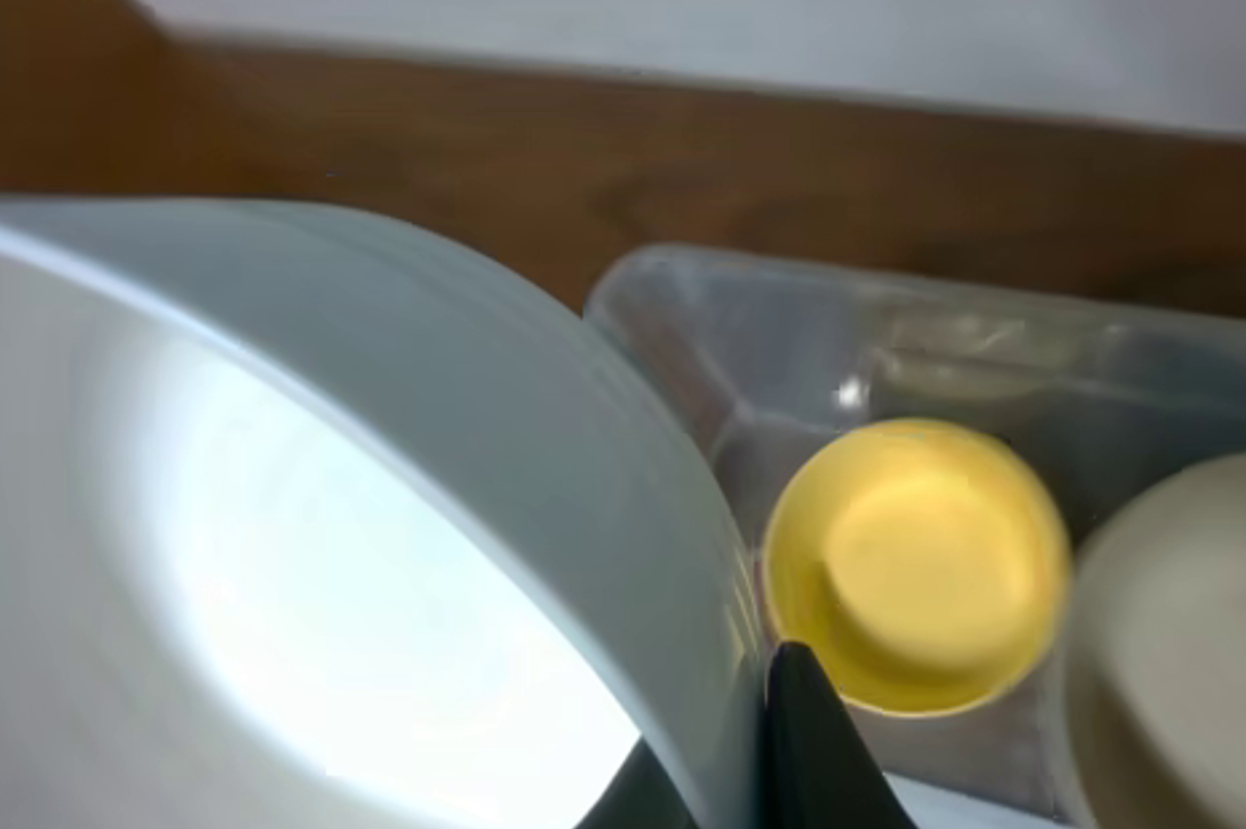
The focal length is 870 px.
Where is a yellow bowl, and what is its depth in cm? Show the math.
Pixel: (915, 562)
Edge pixels: (915, 421), (915, 715)
Size in pixels = 715 − 421 = 294 px
True size ≈ 11.5 cm
Distance from the camera = focal length × true size / size in pixels = 870 × 11.5 / 294 = 34.0 cm
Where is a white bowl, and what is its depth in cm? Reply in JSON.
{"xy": [250, 586], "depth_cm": 12.3}
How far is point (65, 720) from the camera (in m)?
0.116
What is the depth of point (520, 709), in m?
0.126
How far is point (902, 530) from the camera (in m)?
0.363
